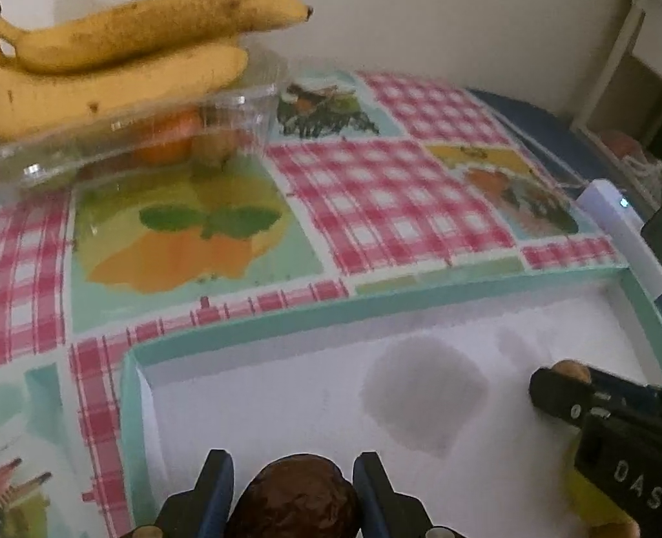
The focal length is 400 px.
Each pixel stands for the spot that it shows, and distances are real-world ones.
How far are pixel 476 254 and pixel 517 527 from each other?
143 millimetres

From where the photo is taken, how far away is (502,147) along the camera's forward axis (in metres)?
0.339

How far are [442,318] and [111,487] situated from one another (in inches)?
6.09

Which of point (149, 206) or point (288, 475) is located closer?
point (288, 475)

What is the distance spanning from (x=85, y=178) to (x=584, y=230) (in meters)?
0.351

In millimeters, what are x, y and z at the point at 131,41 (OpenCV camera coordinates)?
(-106, -139, 181)

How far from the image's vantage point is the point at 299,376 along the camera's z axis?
149mm

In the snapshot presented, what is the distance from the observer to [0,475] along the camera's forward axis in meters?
0.098

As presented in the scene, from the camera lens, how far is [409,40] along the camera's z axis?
0.365 metres

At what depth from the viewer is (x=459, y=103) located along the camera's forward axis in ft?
1.224

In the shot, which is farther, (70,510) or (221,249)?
(221,249)

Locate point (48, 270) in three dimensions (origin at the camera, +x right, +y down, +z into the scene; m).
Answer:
(-0.134, -0.006, 0.156)

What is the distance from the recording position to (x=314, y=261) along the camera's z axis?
0.185 m

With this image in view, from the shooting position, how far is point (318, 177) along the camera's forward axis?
9.19 inches

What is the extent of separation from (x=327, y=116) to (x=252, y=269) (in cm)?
17.4

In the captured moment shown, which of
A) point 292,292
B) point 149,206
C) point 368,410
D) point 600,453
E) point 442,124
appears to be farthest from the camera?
point 442,124

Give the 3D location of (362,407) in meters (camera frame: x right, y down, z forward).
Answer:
(0.013, 0.053, 0.146)

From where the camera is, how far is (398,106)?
0.335 metres

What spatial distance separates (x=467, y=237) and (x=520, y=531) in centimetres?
15.6

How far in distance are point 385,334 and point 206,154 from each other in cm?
14.2

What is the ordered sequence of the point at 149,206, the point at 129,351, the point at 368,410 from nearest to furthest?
the point at 129,351 → the point at 368,410 → the point at 149,206

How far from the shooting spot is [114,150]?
17.3 centimetres
